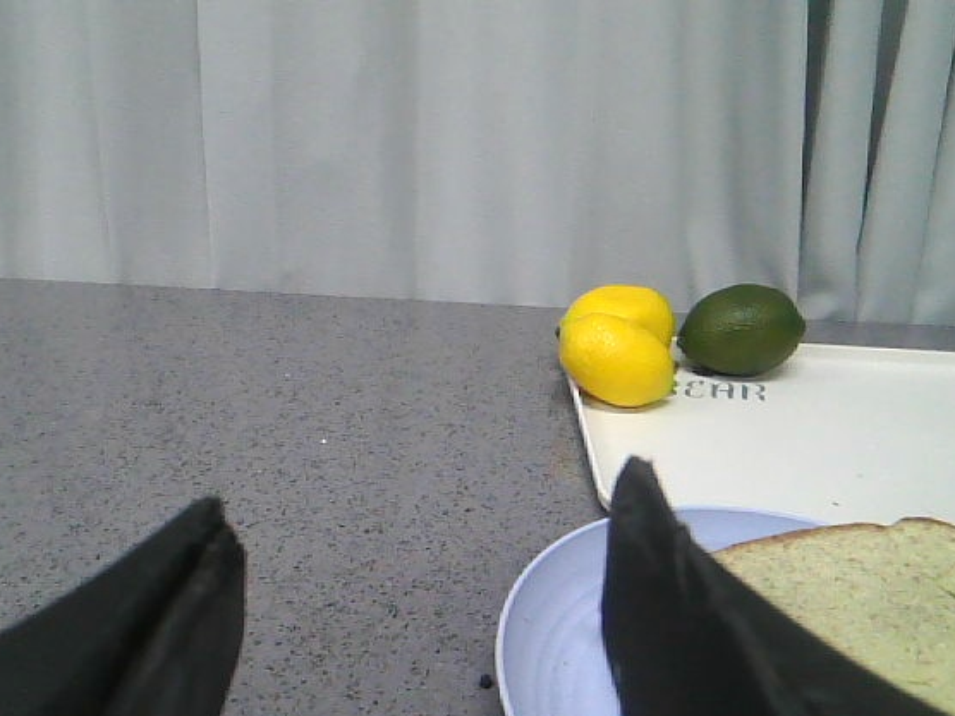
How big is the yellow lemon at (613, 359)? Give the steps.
Real span ≈ 7.9 cm
Opposite edges: (559, 338), (673, 383)
Span in pixels = √((673 − 559)² + (383 − 338)²) = 123 px
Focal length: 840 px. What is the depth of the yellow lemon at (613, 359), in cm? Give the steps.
Depth = focal length × real span / span in pixels = 840 × 7.9 / 123 = 54.0 cm
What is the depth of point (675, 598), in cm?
9.5
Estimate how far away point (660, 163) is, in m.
0.712
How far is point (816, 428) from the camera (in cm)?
55.3
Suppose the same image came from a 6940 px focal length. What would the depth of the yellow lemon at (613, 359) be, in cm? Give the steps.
Depth = focal length × real span / span in pixels = 6940 × 7.9 / 123 = 445.7 cm
